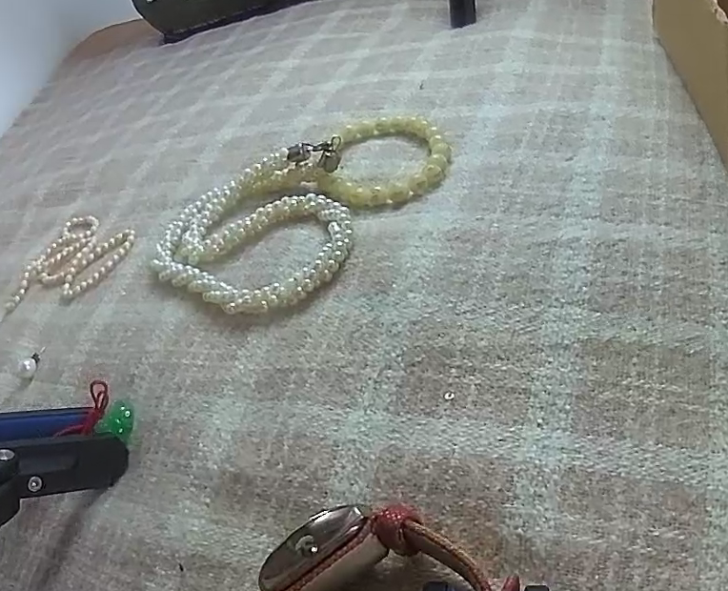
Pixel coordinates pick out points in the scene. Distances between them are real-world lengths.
**Question:** Can you estimate how far point (16, 221) is from point (192, 135)?
**Answer:** 14.1 cm

**Question:** how far away is point (471, 16) from the camera in this shot
**Answer:** 33.1 cm

**Question:** depth from camera for point (16, 221)
**Answer:** 34.6 cm

**Question:** For this photo, is point (317, 153) or point (242, 348) closer to the camera?
**Answer:** Point (242, 348)

**Question:** Depth to point (638, 294), please.
**Answer:** 15.6 cm

**Question:** Could you estimate how far point (192, 135) is from the camera?
**Answer:** 32.1 cm

**Question:** Camera-to-point (549, 264) range?
**Answer:** 17.3 cm

**Question:** Estimate the true distance between point (242, 348) and point (638, 294).
**Answer:** 12.4 cm

